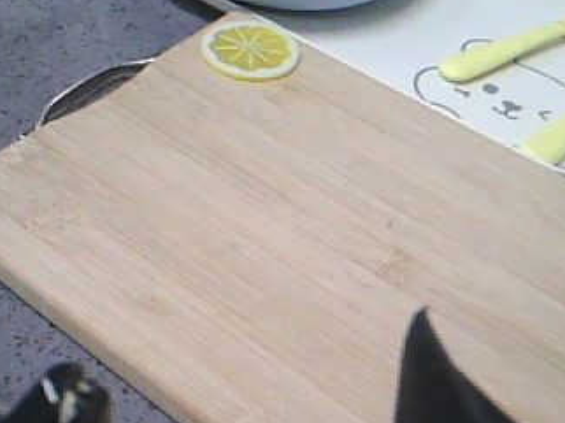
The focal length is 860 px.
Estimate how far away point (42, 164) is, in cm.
42.2
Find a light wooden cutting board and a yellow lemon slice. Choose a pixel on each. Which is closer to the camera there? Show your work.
Light wooden cutting board: at (237, 239), depth ≈ 39.8 cm
Yellow lemon slice: at (248, 50), depth ≈ 50.1 cm
Compare the depths: 39.8 < 50.1
Closer: light wooden cutting board
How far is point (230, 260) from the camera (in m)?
0.389
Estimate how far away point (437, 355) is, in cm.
10.8
